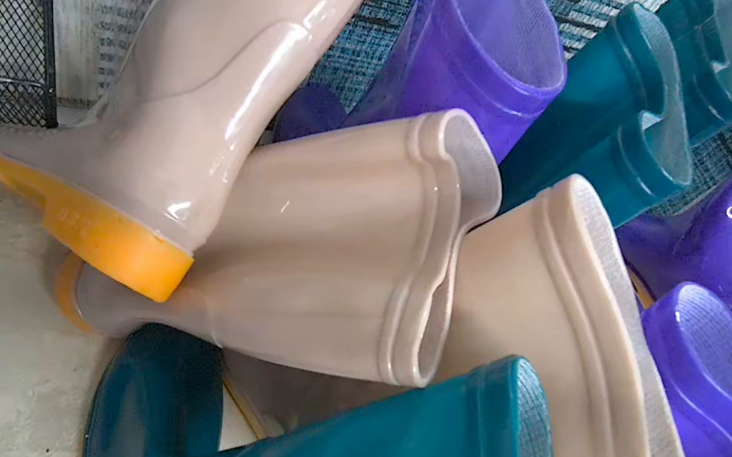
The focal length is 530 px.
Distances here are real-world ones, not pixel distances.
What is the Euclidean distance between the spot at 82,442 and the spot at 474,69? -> 12.5 inches.
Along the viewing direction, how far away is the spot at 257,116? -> 11.4 inches.
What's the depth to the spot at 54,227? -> 10.6 inches.
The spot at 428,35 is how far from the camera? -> 11.2 inches.
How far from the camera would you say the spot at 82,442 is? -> 12.9 inches.
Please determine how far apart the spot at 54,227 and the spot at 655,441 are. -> 11.2 inches.
